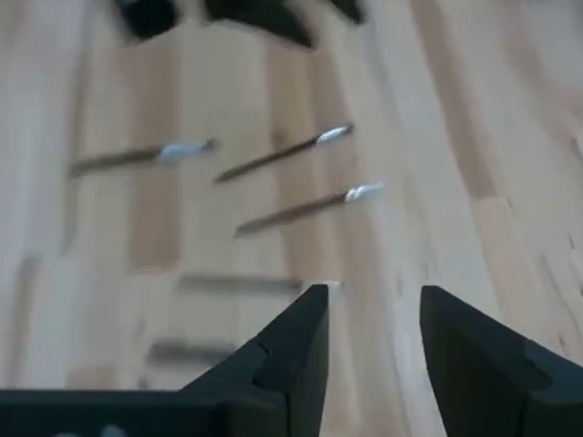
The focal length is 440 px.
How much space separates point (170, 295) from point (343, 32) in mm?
326

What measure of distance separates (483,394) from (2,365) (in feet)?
1.25

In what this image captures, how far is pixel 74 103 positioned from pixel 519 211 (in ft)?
1.43

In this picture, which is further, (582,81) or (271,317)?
(582,81)

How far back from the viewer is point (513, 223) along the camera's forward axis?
0.38 metres

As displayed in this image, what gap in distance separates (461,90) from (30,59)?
17.44 inches

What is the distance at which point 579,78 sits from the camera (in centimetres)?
44.0

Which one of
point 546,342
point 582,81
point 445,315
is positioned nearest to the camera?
point 445,315

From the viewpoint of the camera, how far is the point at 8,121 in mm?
437

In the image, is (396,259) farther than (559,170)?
No

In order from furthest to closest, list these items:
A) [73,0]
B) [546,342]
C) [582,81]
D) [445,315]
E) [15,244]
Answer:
[73,0] → [582,81] → [15,244] → [546,342] → [445,315]

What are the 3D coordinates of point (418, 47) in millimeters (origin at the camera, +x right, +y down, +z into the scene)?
(139, -186, 462)

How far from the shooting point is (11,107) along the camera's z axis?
1.456ft

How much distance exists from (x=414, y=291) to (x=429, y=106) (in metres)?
0.19

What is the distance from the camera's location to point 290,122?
428 millimetres

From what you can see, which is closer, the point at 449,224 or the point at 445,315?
the point at 445,315

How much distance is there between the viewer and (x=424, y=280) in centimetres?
35.9

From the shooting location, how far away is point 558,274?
1.168 feet

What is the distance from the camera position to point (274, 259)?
372 mm

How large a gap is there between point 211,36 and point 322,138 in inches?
6.82

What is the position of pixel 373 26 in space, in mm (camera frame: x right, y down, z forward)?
(91, -212, 475)

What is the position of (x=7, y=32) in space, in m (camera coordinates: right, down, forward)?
(-0.294, -0.193, 0.483)

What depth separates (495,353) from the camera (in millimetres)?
66
